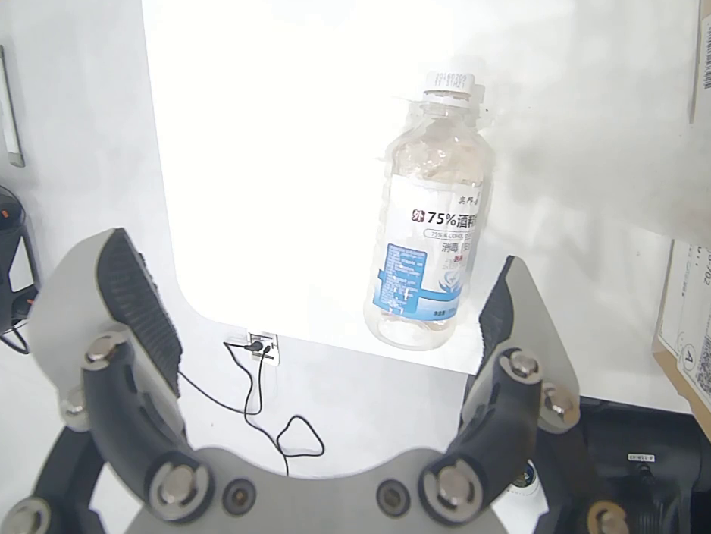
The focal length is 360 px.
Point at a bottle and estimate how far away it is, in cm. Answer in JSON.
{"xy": [427, 223], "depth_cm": 22.0}
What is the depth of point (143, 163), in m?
1.208
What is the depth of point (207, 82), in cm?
32.5
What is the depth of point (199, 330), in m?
1.257
